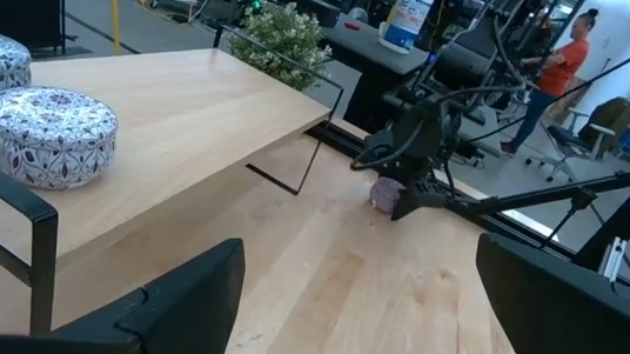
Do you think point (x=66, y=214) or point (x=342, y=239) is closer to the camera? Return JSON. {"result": "point (x=66, y=214)"}
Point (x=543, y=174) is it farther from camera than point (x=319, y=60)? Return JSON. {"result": true}
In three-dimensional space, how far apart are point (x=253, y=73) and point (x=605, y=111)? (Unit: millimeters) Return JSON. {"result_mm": 4888}
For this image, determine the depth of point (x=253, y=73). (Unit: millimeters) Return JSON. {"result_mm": 521}
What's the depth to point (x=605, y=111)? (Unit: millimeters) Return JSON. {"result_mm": 4091}
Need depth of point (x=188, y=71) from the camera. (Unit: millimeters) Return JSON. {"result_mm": 445}
